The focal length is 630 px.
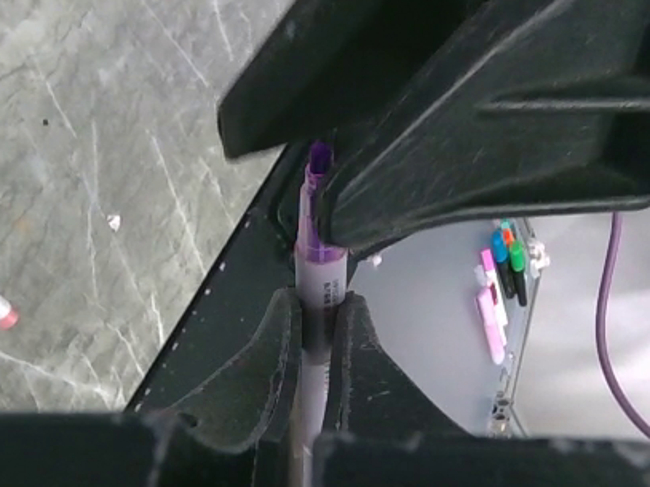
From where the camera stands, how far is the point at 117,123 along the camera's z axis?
0.35 meters

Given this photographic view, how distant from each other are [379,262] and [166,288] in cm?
24.9

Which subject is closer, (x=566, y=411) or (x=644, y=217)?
(x=644, y=217)

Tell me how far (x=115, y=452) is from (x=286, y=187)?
17.21 inches

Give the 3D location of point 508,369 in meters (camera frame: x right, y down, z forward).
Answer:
(0.256, 0.175, 0.860)

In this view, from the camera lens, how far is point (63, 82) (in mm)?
326

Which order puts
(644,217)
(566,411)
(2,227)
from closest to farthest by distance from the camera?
(2,227)
(644,217)
(566,411)

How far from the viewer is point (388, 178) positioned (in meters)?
0.10

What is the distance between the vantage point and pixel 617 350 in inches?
48.62

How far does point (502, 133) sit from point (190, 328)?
0.31 m

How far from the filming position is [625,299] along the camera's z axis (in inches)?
43.71

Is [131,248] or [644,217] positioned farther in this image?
[644,217]

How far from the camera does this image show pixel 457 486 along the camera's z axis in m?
0.03

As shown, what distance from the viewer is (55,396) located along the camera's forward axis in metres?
0.32

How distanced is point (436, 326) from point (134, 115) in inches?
16.75

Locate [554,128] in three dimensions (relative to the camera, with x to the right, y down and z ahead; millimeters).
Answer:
(46, -23, 123)

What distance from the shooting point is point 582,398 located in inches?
55.16

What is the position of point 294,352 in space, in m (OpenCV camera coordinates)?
(-0.005, 0.018, 0.105)

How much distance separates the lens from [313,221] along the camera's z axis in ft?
0.40

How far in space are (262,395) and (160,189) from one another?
309 millimetres

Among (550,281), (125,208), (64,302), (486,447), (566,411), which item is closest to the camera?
(486,447)

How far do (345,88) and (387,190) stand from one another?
32 mm

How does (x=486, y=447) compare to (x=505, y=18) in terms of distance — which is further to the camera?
(x=505, y=18)
